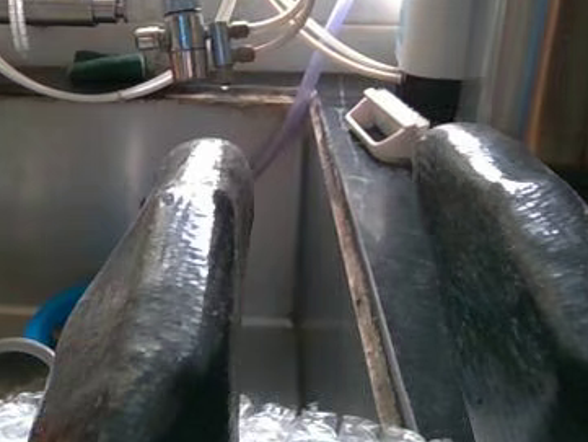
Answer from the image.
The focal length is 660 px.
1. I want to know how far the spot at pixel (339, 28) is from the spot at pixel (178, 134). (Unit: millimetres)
Looks like 159 millimetres.
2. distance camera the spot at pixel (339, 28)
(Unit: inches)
21 inches from the camera.
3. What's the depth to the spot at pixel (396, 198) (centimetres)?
33 centimetres from the camera.
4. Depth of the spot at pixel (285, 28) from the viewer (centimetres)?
About 39 centimetres.
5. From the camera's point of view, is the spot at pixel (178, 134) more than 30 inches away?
No.
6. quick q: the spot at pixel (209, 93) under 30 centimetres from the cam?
No.
